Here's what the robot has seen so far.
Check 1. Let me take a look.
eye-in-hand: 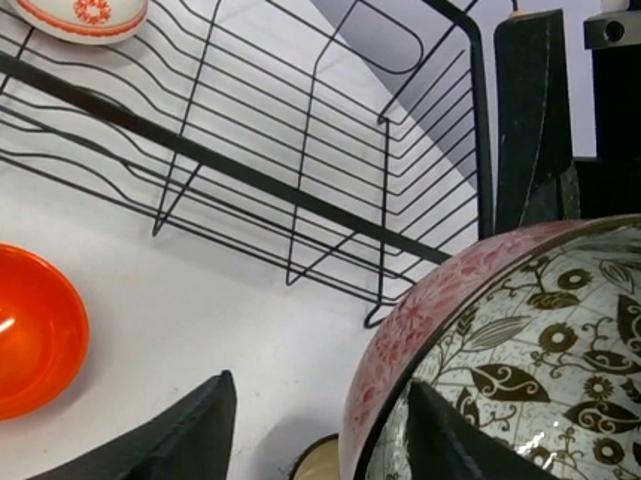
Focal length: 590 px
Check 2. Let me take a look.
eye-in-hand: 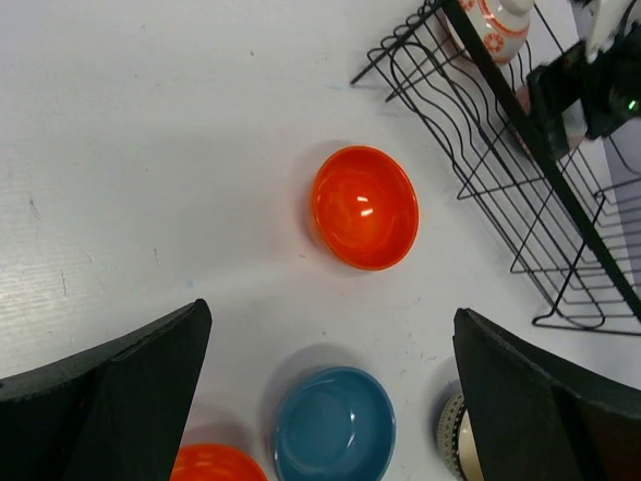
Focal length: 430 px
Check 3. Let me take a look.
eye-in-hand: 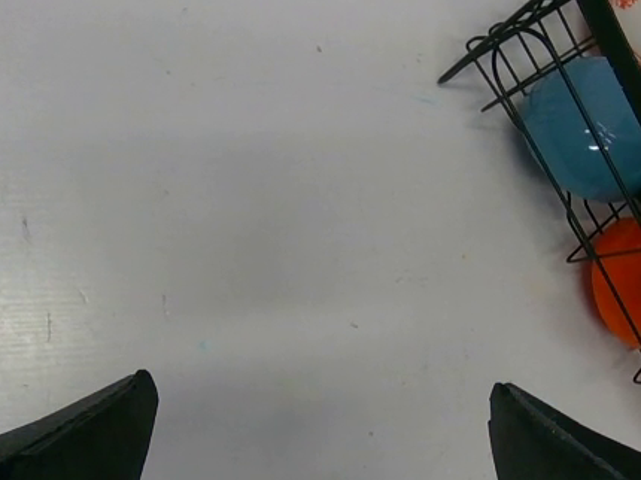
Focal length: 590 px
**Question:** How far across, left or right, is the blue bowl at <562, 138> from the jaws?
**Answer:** The side offset from the fingertips to the blue bowl at <562, 138> works out to 0.159 m to the right.

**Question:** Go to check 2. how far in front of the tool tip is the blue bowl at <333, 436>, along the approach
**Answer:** The along-axis distance from the fingertips to the blue bowl at <333, 436> works out to 0.045 m.

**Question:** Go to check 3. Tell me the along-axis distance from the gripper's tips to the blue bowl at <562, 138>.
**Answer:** Looking down the gripper's axis, the fingertips are behind the blue bowl at <562, 138> by 0.287 m.

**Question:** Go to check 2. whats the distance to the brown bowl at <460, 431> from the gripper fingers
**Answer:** The distance separating the brown bowl at <460, 431> from the fingertips is 0.314 m.

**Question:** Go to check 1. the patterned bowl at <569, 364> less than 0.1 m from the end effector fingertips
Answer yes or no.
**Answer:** Yes.

